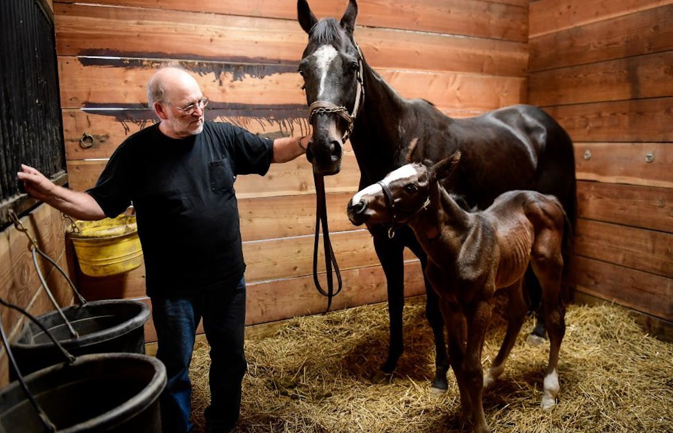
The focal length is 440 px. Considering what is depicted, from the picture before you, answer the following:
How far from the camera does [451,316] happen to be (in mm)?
2021

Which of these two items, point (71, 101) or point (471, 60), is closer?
point (71, 101)

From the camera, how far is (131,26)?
274 cm

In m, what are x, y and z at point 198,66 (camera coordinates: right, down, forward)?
(-0.91, -0.99, 2.89)

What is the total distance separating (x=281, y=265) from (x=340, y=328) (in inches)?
25.8

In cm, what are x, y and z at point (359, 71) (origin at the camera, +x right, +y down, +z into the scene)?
(11, -71, 215)

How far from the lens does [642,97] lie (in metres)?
3.09

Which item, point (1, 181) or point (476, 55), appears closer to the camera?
point (1, 181)

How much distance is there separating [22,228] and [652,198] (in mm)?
3613

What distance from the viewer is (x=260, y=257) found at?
3.18 meters

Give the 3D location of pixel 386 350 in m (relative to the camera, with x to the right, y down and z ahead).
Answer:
(0.35, 0.92, 3.01)

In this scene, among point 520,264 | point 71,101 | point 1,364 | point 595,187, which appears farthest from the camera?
point 595,187

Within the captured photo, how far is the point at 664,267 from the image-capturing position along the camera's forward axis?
3017mm

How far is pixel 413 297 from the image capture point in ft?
12.3

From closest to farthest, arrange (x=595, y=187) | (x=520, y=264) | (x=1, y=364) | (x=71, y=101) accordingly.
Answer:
(x=1, y=364) → (x=520, y=264) → (x=71, y=101) → (x=595, y=187)

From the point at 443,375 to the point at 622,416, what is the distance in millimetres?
902

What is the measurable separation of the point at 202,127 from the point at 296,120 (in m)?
1.32

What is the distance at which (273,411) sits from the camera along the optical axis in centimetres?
236

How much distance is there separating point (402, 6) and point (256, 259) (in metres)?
2.26

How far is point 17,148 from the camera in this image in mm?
1630

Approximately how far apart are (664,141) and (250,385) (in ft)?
10.4

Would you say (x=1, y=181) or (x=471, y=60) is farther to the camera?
(x=471, y=60)

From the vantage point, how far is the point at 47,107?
2287 millimetres
